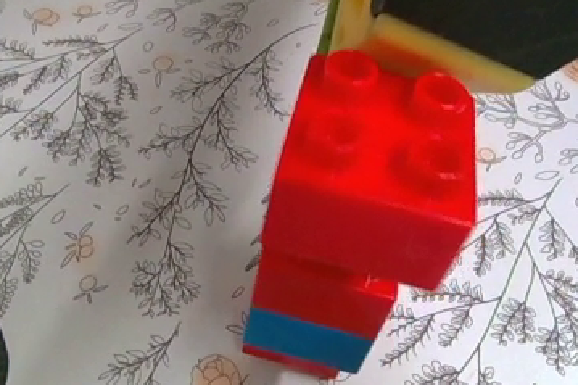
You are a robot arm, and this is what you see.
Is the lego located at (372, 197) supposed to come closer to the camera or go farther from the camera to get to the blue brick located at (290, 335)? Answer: Farther.
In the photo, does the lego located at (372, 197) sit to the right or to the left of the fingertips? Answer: Right.
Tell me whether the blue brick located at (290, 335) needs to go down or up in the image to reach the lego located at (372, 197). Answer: Up.
